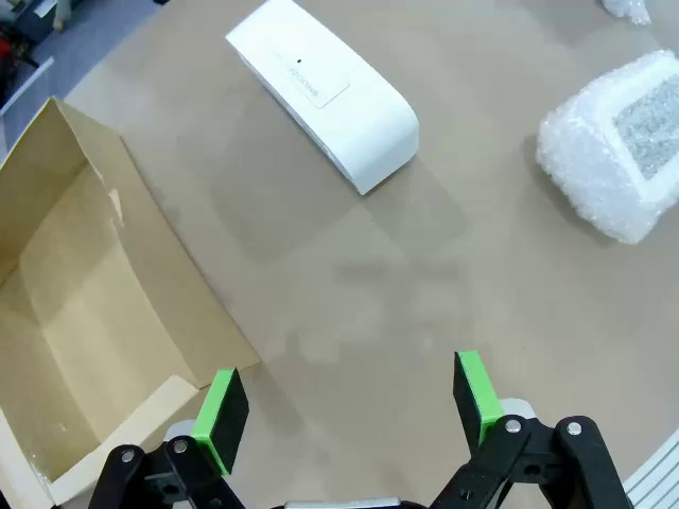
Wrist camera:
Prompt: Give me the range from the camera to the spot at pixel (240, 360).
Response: Depth: 22.7 cm.

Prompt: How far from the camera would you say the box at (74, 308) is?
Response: Roughly 28.3 cm from the viewpoint.

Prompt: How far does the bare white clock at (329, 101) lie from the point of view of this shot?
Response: Approximately 19.0 cm.

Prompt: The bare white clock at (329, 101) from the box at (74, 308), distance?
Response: They're about 28.0 cm apart.

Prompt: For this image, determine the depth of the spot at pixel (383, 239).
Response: Estimated at 25.1 cm.

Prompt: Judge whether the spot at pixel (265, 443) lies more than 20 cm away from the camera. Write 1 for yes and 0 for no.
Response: 1

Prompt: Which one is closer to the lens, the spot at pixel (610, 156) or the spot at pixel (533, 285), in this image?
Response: The spot at pixel (610, 156), by the look of it.

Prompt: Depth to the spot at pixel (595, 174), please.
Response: 17.7 cm from the camera.

